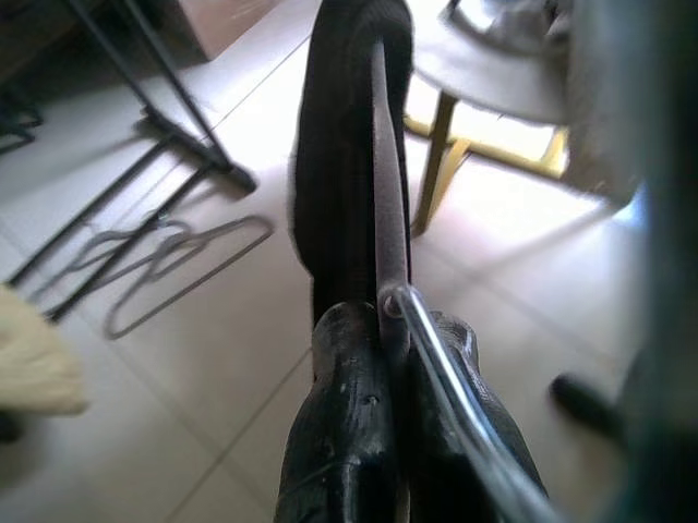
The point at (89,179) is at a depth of 978 mm.
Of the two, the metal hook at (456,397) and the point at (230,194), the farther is the point at (230,194).
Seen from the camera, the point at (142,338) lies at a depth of 855 mm.
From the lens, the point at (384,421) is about 61 mm away.
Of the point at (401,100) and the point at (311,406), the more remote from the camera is the point at (401,100).
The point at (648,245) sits 222 mm from the camera.
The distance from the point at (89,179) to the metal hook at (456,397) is 1113 mm.
